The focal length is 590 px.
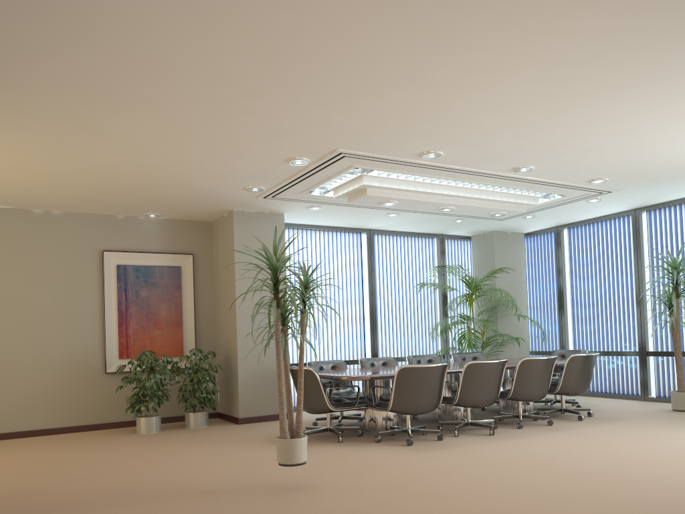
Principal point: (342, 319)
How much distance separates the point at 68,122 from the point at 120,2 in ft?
6.61

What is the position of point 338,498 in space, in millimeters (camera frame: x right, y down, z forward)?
(-32, 1300, 4300)

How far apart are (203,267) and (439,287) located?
14.6ft

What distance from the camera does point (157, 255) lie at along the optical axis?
8.70 meters

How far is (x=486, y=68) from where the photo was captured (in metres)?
4.19

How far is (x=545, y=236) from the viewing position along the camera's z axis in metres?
11.1

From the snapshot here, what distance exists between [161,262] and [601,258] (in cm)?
721

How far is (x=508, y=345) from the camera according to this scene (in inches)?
431

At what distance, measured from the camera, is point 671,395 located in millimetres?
8101

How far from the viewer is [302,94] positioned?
453 cm

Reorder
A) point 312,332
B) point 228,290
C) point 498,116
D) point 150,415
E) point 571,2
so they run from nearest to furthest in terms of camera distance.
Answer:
point 571,2 < point 498,116 < point 150,415 < point 228,290 < point 312,332

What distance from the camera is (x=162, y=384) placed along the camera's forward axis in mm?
8010

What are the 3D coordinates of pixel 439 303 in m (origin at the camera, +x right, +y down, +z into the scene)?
(1.82, -0.31, 11.13)

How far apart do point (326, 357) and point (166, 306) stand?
9.01ft

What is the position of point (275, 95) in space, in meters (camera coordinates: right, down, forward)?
(-0.52, -1.72, 4.52)

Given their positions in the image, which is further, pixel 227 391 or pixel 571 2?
pixel 227 391

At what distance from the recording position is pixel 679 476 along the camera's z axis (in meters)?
4.56

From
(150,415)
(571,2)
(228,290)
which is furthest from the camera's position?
(228,290)

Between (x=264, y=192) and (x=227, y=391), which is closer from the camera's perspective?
(x=264, y=192)

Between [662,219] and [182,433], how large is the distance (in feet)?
25.5

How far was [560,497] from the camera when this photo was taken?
13.5 ft

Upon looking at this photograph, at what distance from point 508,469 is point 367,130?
3.24 metres
